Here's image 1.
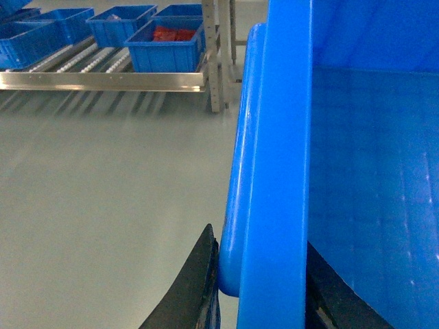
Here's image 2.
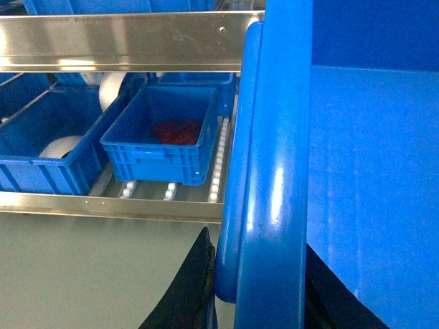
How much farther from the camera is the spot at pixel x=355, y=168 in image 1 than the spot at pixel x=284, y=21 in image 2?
14.7 cm
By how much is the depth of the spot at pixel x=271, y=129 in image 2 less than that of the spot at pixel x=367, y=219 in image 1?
14.3 cm
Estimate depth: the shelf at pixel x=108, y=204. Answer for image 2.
89.6 cm
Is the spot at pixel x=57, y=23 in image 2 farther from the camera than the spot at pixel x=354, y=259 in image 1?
yes
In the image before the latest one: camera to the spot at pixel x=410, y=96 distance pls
25.9 cm
